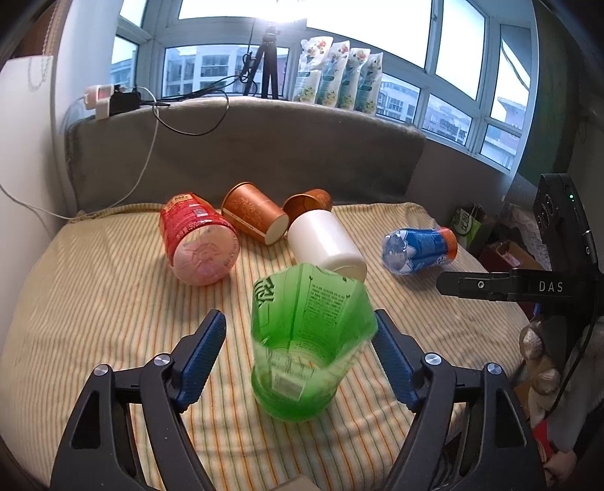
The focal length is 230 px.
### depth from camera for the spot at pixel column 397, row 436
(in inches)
5.4 inches.

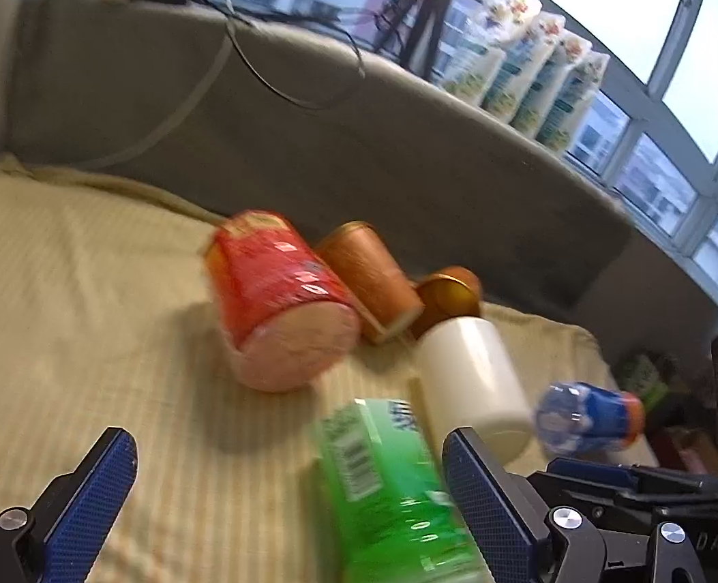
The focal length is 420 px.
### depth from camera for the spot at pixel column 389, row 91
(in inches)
15.3 inches.

